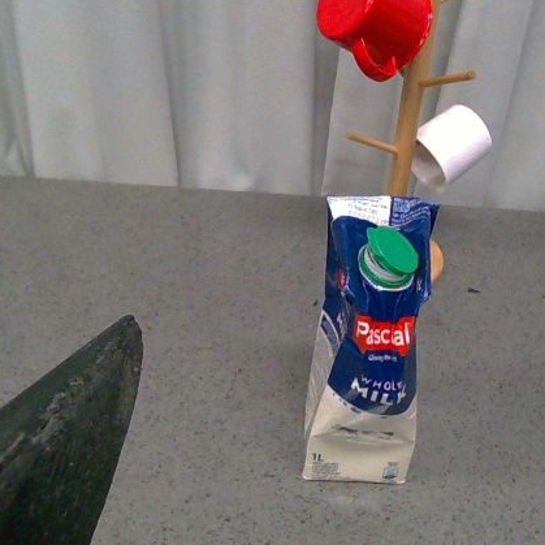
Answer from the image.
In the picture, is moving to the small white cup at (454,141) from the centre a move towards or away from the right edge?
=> Towards
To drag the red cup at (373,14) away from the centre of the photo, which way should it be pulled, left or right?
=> Right
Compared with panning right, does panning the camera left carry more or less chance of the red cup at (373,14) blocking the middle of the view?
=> Less
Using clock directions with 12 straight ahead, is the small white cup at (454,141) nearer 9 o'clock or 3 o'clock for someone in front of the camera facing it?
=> 9 o'clock
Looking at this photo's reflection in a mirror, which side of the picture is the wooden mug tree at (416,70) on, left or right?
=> Left
